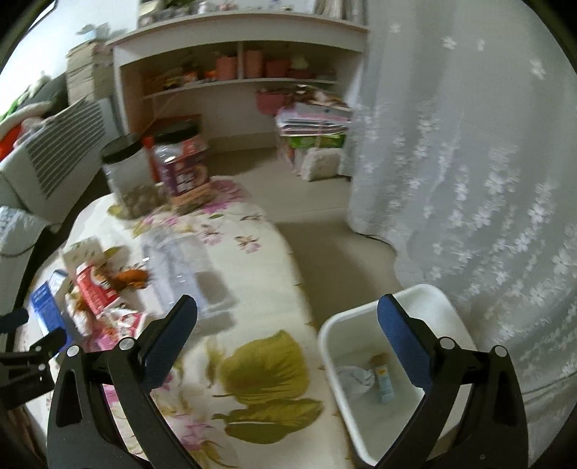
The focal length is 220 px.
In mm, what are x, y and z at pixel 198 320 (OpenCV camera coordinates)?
(-117, 109, 256)

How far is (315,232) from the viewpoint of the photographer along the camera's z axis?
759 mm

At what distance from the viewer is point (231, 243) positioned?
356 millimetres

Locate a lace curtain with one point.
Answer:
(469, 180)

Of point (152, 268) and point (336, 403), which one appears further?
point (152, 268)

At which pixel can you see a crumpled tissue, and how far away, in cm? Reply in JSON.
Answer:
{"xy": [355, 379], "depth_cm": 37.1}

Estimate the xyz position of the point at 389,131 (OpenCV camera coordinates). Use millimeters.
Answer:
(255, -265, 479)

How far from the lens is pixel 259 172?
106.2cm

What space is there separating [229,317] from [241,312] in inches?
0.69

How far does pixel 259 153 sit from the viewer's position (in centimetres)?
121.8

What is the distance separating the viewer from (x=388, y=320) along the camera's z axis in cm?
9.4

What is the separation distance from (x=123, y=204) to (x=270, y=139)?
104.4cm

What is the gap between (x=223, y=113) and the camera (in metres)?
1.054

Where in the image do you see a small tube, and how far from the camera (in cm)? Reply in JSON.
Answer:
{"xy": [383, 379], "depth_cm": 37.0}

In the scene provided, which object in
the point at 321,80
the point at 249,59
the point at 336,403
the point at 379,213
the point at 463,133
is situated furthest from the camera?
the point at 321,80

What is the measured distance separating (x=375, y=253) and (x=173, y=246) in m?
0.596

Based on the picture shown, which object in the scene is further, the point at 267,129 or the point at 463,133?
the point at 267,129

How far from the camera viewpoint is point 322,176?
1.002 metres

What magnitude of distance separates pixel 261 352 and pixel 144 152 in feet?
1.290

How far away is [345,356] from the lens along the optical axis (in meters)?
0.410
